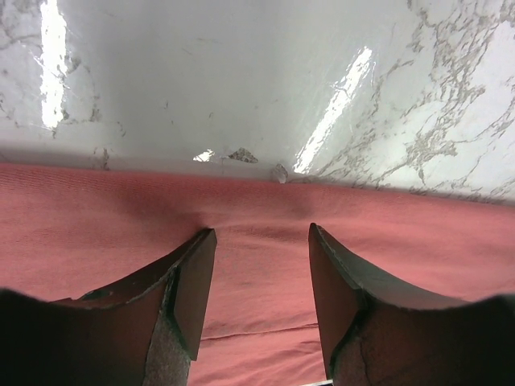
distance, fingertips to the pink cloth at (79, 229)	75 millimeters.
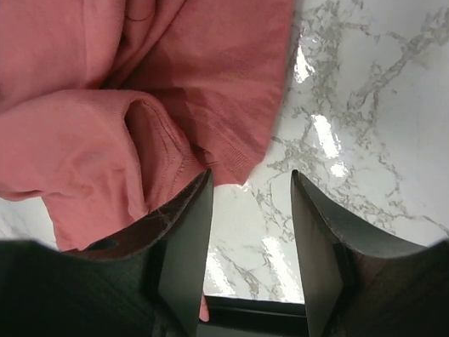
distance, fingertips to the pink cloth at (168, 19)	94 millimeters.
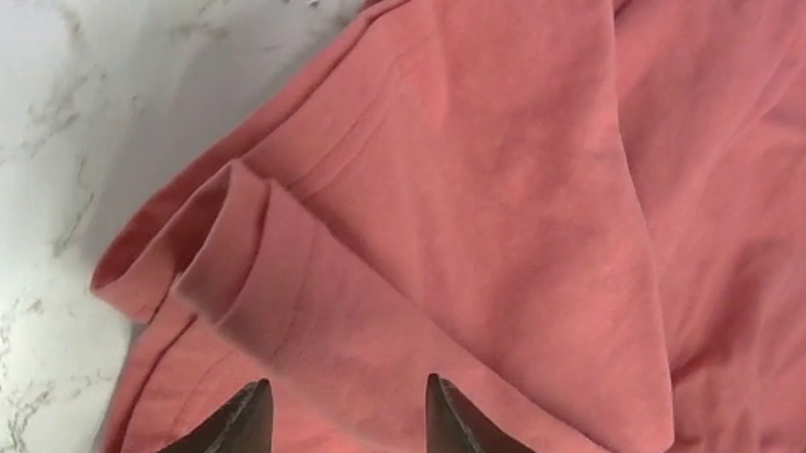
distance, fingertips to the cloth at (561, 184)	136 millimeters.
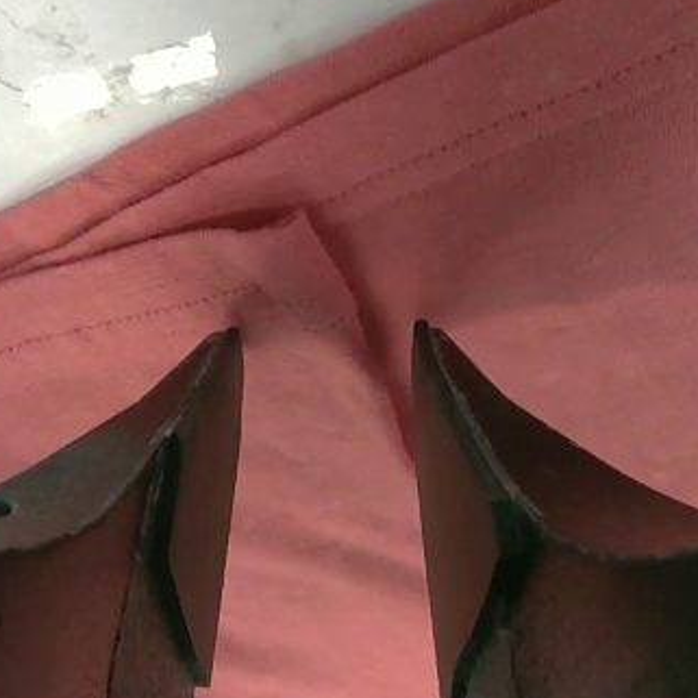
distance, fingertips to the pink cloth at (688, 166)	68 millimeters.
